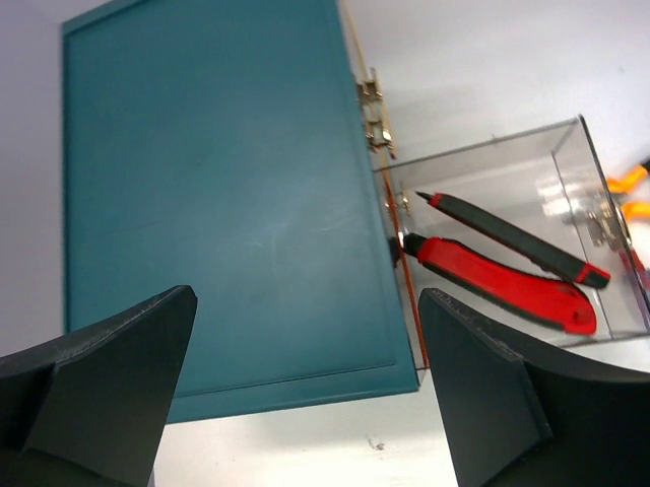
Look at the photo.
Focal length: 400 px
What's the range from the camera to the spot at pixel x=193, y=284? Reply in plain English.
Along the camera's viewing axis, the spot at pixel x=193, y=284 is 25.4 centimetres out.
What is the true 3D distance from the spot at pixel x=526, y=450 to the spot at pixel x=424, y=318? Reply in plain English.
Taking depth into account, the spot at pixel x=526, y=450 and the spot at pixel x=424, y=318 are 7.2 centimetres apart.
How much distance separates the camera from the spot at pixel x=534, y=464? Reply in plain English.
The distance between the lens and the spot at pixel x=534, y=464 is 7.3 centimetres.
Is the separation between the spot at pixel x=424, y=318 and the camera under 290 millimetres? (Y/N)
Y
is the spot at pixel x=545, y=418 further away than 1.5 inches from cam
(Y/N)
Y
